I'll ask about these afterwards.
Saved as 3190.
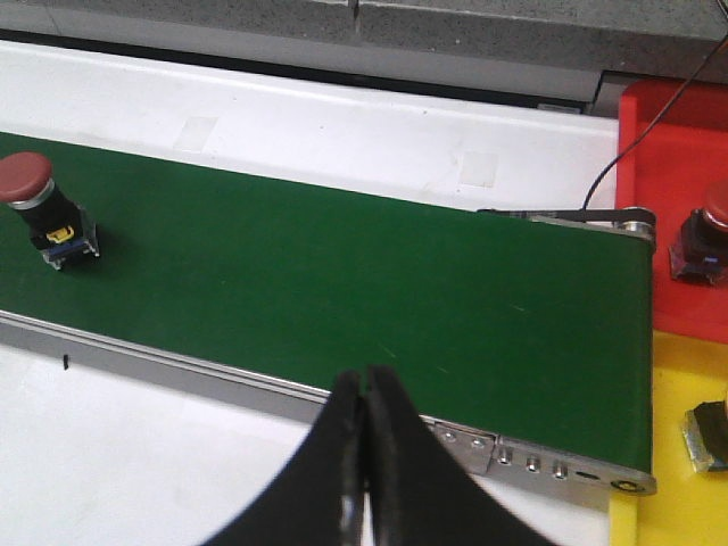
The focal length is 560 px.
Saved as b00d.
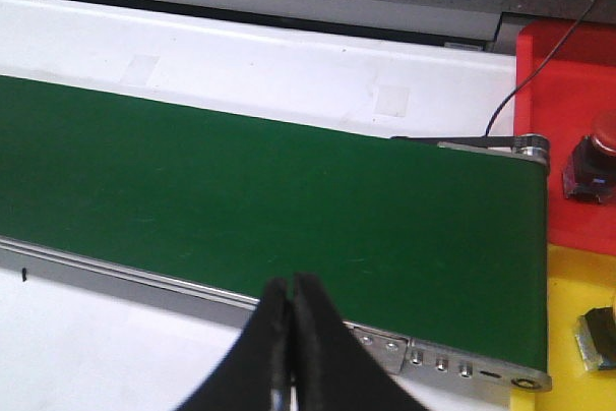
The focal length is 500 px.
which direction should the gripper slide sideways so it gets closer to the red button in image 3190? left
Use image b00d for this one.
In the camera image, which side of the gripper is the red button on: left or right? right
